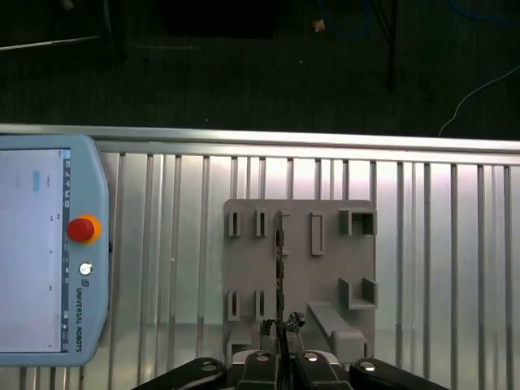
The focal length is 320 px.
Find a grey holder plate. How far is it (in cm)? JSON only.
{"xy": [325, 277], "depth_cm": 44.3}
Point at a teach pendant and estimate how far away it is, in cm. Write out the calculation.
Pixel: (41, 253)
Endpoints: (55, 134), (55, 366)
Size in the image = 366 − 134 = 232 px
True size ≈ 29.3 cm
Distance = focal length × true size ÷ size in the image = 320 × 29.3 ÷ 232 = 40.4 cm
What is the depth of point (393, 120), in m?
1.273
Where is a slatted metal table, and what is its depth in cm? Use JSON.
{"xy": [463, 269], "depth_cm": 45.6}
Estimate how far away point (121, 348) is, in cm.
43.8
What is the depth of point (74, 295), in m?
0.400
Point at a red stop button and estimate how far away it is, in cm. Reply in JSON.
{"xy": [82, 230], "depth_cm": 38.4}
